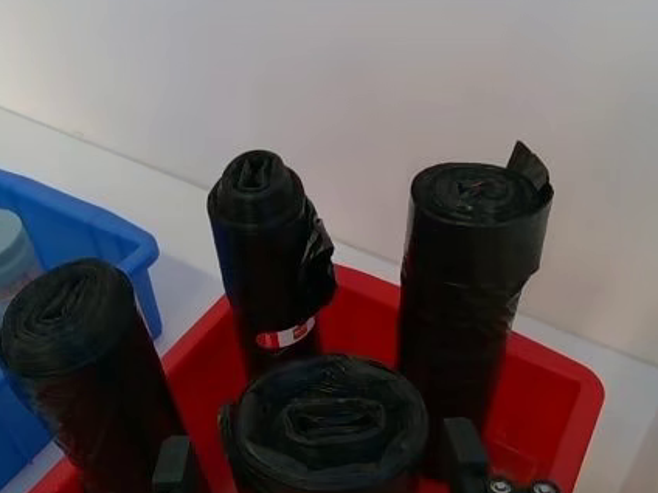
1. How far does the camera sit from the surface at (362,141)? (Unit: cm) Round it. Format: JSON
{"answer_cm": 38}
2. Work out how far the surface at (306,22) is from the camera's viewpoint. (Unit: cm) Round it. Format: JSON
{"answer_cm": 35}
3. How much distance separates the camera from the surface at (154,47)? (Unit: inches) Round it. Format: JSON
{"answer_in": 17}
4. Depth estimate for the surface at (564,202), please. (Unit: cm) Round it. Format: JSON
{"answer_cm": 33}
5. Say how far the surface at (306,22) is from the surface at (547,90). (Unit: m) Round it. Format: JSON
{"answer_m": 0.14}
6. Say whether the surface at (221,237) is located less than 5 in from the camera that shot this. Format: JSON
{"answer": false}
